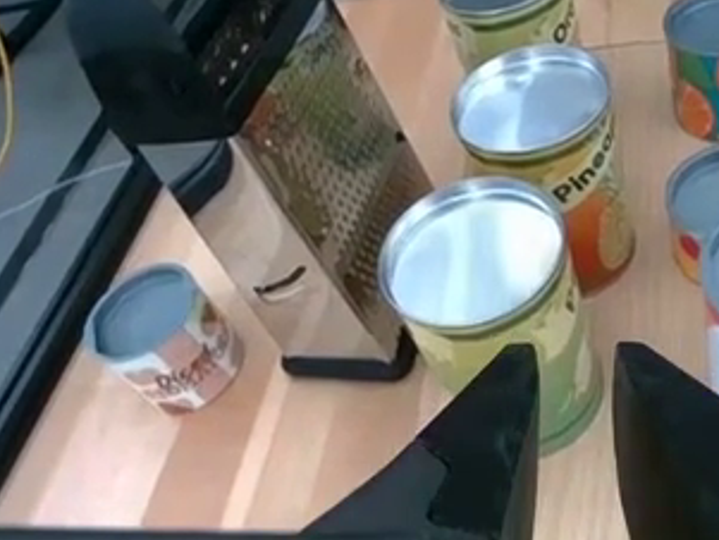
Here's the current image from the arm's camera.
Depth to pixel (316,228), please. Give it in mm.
364 millimeters
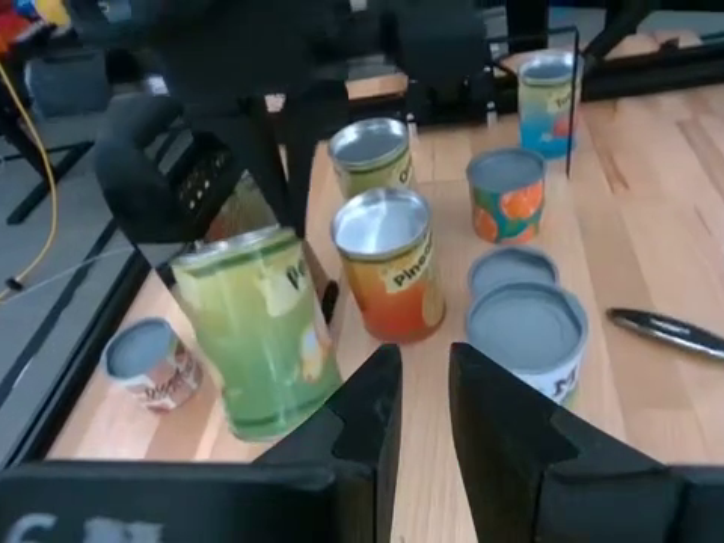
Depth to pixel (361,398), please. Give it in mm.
77 millimeters
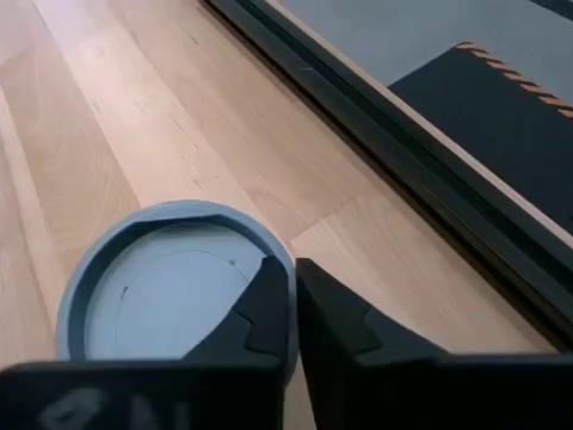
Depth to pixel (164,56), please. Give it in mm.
240 millimeters
